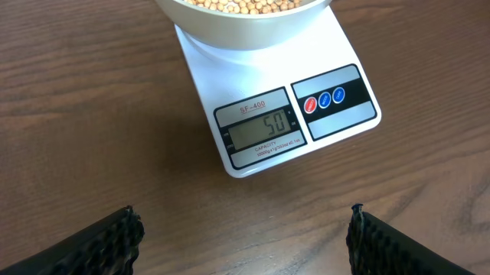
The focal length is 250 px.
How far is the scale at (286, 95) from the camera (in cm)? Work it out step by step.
True size ~ 15.0 cm
Edges: (202, 104), (353, 50)
Size in the image = sqrt((353 - 202)**2 + (104 - 50)**2) = 160 px
Depth = focal length * true size / size in the image = 250 * 15.0 / 160 = 23.4 cm
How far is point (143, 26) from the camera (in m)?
0.253
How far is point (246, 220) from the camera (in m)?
0.211
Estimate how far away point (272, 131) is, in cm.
21.6
